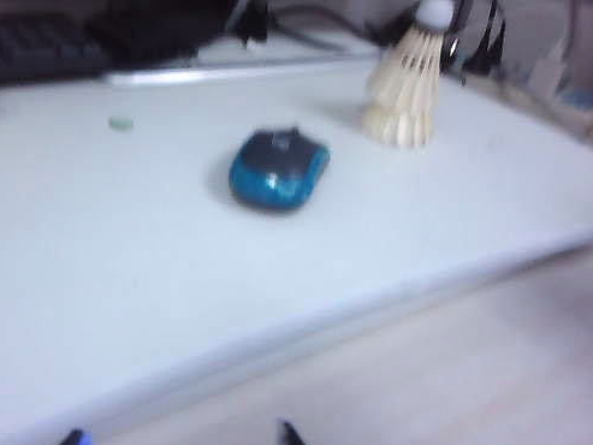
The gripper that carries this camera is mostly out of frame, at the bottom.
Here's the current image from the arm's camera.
<question>Please report the distance between the fingertips and the keyboard @ (x=4, y=49). Give it in inches.</question>
<answer>The keyboard @ (x=4, y=49) is 16.9 inches away.</answer>
<question>Tell me the sideways distance I'd have to cover to line up with the mouse @ (x=277, y=167). Give it in inches.</question>
<answer>Around 1.2 inches right.</answer>
<question>How much approach distance remains between the fingertips and the mouse @ (x=277, y=167) in inches?</question>
<answer>Close to 9.5 inches.</answer>
